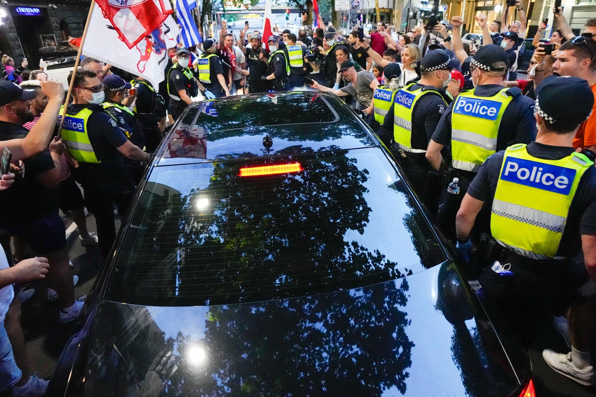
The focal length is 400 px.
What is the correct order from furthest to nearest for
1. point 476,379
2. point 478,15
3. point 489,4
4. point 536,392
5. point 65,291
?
point 489,4, point 478,15, point 65,291, point 536,392, point 476,379

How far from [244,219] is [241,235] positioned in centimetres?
10

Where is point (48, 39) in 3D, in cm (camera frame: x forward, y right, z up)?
(2219, -1383, 879)

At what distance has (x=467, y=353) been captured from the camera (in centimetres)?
153

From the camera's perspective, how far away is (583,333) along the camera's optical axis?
8.28 ft

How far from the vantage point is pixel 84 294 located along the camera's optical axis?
12.3 feet

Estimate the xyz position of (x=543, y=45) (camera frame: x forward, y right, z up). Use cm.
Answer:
(472, 289, 180)

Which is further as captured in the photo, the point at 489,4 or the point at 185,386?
the point at 489,4

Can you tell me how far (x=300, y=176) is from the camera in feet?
7.34

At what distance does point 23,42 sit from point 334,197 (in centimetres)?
2616

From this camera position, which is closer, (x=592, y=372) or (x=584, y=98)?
(x=584, y=98)

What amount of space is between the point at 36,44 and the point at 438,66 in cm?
2567

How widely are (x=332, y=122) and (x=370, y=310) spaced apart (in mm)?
1470

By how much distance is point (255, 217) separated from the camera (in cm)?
207

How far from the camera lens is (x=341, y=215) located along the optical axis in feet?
6.81

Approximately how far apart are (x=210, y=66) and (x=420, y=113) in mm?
6558

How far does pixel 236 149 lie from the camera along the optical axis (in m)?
2.43

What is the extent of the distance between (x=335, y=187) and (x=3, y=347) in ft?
6.98

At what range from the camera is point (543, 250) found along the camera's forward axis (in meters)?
2.19

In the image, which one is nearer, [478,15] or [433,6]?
[478,15]

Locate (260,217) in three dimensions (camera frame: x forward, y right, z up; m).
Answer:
(2.07, -0.19, -0.10)

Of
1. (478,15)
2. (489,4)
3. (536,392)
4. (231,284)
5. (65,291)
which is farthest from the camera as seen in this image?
(489,4)

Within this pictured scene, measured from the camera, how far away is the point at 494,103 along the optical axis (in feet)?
10.1
